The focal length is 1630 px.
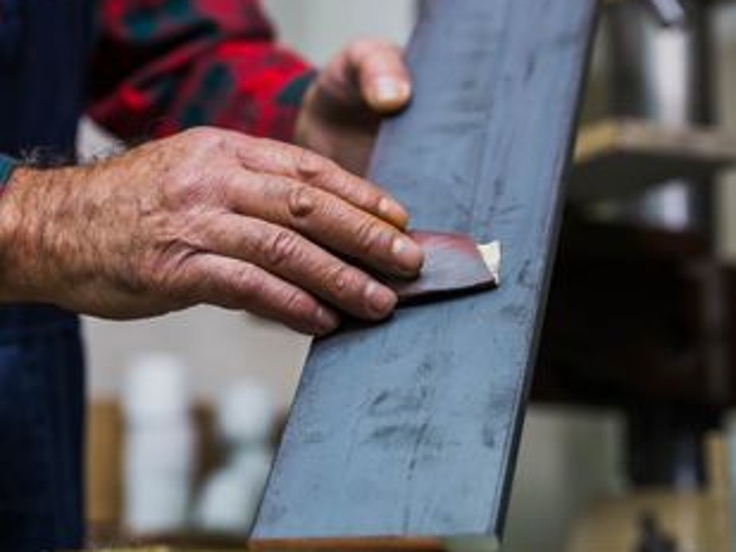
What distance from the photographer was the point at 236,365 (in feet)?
9.09

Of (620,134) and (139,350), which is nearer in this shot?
(620,134)

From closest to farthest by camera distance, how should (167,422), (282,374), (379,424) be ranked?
(379,424) → (167,422) → (282,374)

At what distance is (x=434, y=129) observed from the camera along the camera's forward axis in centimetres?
101

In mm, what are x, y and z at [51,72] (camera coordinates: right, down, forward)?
(-226, -146, 1152)

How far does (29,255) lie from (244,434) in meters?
1.55

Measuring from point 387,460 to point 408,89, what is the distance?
36 cm

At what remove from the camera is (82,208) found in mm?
810

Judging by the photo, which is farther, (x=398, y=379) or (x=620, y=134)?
(x=620, y=134)

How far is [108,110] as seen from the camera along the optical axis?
4.49 ft

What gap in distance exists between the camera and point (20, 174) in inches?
32.9

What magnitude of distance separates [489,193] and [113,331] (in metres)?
1.78

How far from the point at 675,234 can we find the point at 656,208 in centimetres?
7

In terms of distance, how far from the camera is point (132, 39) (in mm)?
1326

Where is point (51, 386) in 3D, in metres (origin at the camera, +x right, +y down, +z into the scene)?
(-0.22, 0.08, 1.14)

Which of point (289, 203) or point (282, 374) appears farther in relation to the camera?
point (282, 374)

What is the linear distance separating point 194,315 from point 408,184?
1.80 meters

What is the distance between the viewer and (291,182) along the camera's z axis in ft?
2.64

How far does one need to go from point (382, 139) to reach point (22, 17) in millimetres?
274

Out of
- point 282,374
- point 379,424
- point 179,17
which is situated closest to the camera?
point 379,424

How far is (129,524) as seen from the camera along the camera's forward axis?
2.27m

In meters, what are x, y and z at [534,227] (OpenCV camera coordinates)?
(0.09, -0.03, 0.88)

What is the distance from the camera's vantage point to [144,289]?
813 mm
